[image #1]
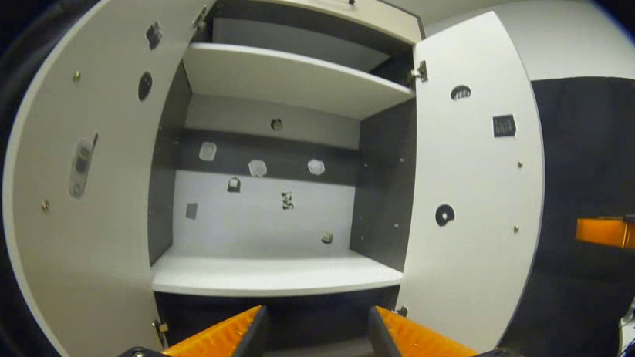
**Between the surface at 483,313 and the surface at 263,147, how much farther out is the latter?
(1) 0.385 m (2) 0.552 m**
(1)

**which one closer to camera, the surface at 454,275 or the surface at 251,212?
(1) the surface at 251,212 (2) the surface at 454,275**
(2)

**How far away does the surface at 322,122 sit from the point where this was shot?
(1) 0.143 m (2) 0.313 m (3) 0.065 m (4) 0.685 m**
(4)

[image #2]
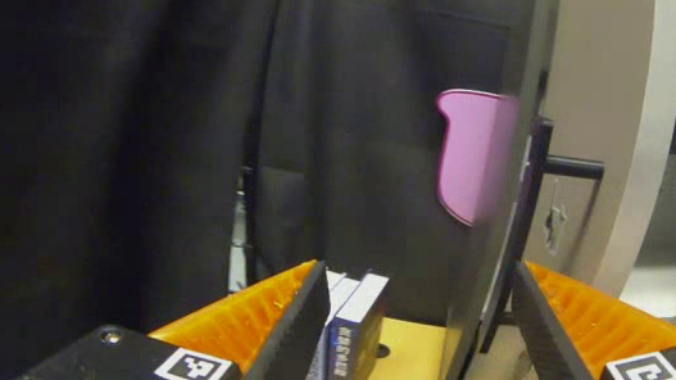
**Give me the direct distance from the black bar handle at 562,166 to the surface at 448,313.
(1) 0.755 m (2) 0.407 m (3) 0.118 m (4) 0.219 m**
(1)

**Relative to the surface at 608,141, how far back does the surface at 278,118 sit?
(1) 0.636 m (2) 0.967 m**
(1)

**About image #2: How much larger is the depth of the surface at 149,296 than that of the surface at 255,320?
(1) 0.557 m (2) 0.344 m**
(1)

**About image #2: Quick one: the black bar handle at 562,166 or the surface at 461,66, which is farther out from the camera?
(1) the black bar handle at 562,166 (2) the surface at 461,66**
(2)

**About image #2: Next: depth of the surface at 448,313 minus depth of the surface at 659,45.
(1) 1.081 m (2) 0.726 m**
(2)

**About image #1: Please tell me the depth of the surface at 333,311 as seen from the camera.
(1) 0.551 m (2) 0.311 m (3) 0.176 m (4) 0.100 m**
(1)

